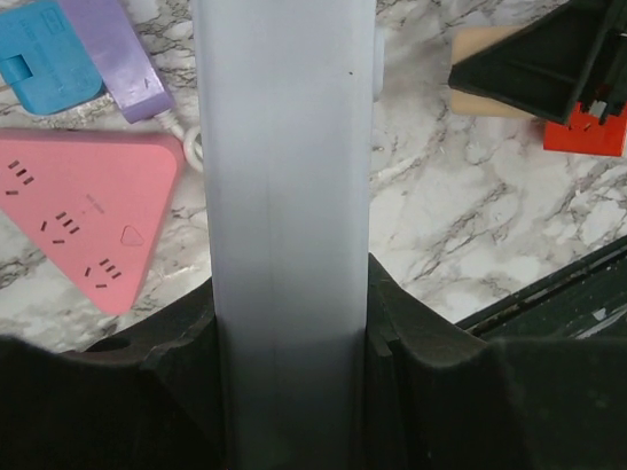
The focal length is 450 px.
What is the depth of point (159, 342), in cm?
7.7
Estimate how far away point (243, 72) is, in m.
0.072
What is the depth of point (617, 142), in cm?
37.3
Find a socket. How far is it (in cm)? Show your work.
Location: (87, 193)
Edge pixels: (31, 240), (138, 135)
Apparent size = √((138 - 31)² + (240 - 135)²) = 150 px
Real size ≈ 10.3 cm
Distance from the camera = focal length · real size / apparent size = 450 · 10.3 / 150 = 30.9 cm
